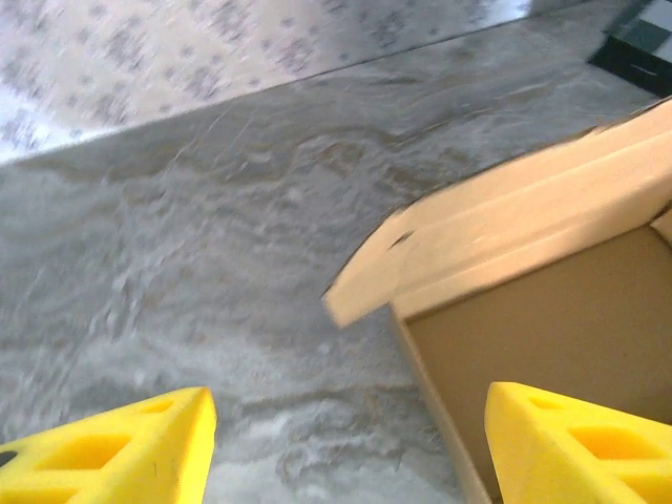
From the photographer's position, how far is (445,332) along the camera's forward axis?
369mm

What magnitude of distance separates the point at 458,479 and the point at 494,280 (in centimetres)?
16.7

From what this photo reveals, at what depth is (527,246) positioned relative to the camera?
1.092 ft

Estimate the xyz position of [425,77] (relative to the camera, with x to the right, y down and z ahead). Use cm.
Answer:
(10.3, -21.4, 50.0)

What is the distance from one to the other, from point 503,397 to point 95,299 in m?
0.452

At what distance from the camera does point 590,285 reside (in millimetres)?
372

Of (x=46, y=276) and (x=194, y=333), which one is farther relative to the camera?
(x=46, y=276)

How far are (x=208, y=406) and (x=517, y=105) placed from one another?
48.5cm

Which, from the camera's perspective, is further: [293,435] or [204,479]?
[293,435]

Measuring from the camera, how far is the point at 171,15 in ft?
1.357

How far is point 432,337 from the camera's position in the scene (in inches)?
14.51

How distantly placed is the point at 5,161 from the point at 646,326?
0.732 meters

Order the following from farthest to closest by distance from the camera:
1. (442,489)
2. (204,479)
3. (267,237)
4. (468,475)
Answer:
(267,237)
(442,489)
(468,475)
(204,479)

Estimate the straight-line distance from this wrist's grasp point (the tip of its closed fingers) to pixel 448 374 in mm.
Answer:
284

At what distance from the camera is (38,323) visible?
42.4 centimetres

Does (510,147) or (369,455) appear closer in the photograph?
(369,455)

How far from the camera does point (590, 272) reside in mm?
376

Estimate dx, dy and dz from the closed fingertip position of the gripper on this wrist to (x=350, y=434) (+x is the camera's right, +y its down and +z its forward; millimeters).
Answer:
(6, 119, 254)

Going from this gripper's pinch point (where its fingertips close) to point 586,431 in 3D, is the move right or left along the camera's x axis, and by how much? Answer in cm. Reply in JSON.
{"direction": "right", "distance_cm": 4.0}

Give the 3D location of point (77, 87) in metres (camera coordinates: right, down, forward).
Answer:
(-0.295, -0.184, 0.455)

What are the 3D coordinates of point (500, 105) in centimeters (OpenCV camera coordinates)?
(18.3, -16.9, 47.0)

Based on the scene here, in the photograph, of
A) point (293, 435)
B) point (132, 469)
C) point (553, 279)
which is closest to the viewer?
point (132, 469)

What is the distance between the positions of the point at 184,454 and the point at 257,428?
30.5 centimetres

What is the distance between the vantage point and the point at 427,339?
0.368 metres

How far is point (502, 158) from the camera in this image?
0.441 metres

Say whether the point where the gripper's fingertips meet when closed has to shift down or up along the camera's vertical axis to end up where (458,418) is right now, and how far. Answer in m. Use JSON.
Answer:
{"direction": "down", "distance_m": 0.102}

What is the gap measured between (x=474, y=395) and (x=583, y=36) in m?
0.453
